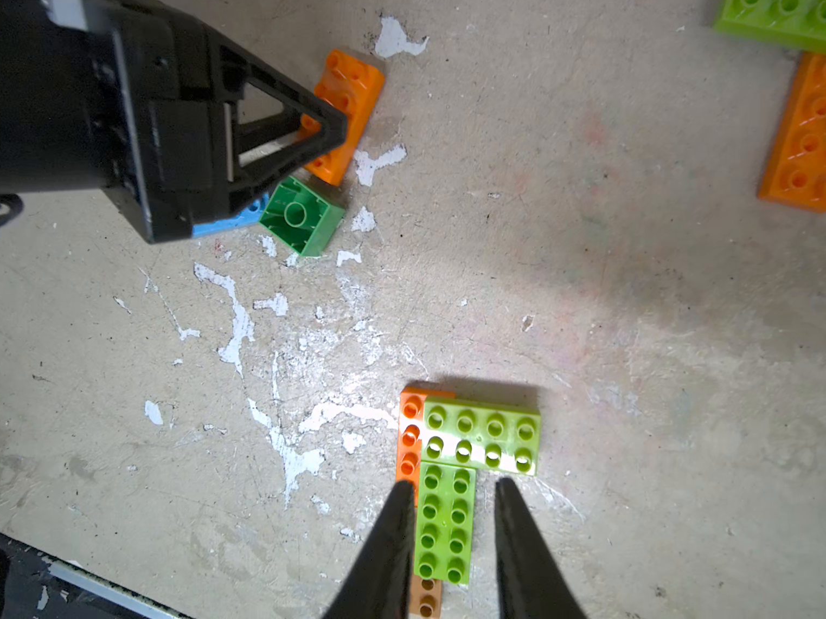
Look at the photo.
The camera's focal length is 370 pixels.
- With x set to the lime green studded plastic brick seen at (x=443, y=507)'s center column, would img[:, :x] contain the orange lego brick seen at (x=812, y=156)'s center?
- No
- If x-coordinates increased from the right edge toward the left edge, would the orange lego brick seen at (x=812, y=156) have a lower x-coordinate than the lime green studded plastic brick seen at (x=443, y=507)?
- Yes
